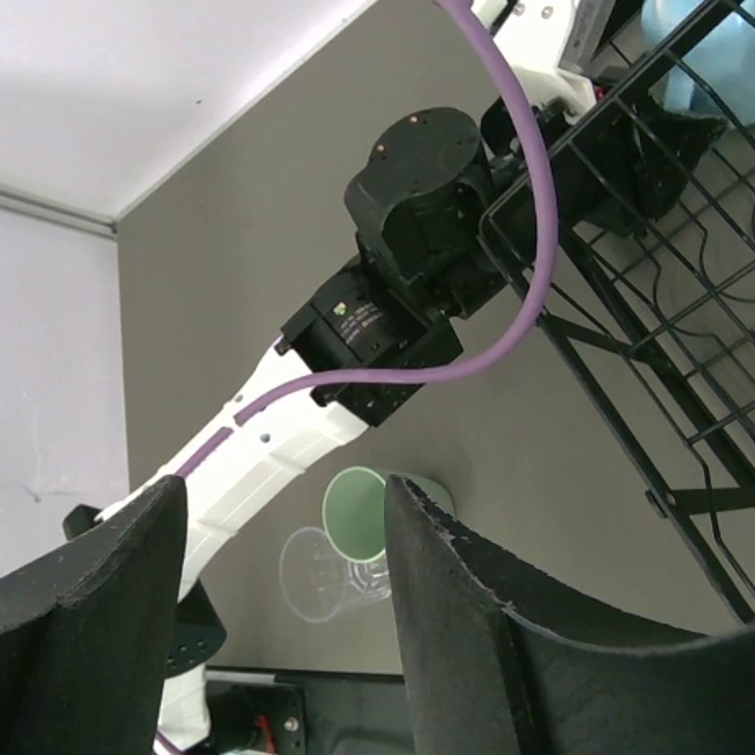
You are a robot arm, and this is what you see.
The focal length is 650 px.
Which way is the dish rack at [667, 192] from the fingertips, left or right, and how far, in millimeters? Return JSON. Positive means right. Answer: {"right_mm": 217}
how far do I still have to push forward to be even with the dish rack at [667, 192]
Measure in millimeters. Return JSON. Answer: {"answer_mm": 248}
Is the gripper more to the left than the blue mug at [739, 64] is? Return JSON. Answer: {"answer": true}
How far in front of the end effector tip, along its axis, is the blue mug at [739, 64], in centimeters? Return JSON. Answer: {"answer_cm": 29.4}
